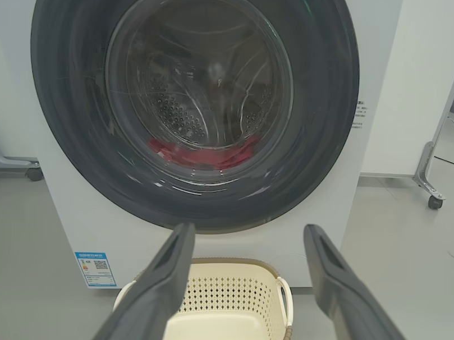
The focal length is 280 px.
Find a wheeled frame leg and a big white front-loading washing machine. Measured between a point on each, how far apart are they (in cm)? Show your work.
Wheeled frame leg: at (436, 198), depth ≈ 97.0 cm
Big white front-loading washing machine: at (197, 91), depth ≈ 44.7 cm
Difference across the image ≈ 76.2 cm
Depth difference = 97.0 − 44.7 = 52.3 cm
Total distance = √(difference across the image² + depth difference²) = √(76.2² + 52.3²) = 92.4 cm
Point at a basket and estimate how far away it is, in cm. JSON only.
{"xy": [227, 335], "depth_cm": 51.9}
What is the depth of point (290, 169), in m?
0.437
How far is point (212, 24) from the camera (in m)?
0.387
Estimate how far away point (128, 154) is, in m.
0.438
